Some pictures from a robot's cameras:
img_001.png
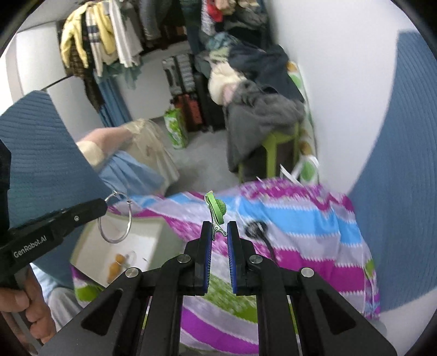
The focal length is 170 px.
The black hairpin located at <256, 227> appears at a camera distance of 14.6 in.
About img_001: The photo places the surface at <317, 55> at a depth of 18.1 in.
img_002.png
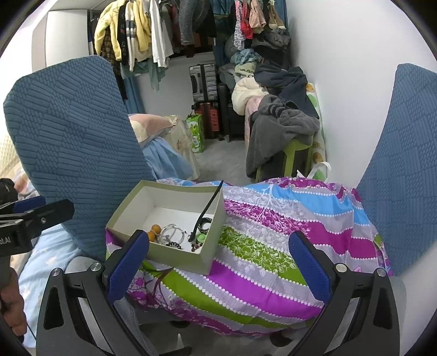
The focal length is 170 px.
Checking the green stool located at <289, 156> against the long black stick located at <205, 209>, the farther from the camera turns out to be the green stool.
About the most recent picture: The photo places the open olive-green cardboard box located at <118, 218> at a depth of 14.0 in.
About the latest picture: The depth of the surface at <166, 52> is 39.1 in.
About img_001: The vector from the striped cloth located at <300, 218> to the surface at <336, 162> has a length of 15.2 in.
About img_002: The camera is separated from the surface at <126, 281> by 2.8 in.
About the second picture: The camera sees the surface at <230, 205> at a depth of 18.7 in.
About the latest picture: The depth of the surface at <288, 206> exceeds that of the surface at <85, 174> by 5.9 in.
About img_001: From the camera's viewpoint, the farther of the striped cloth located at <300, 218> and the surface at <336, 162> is the surface at <336, 162>.
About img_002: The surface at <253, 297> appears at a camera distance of 10.6 in.
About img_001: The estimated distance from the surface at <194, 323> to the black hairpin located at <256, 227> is 10.1 in.
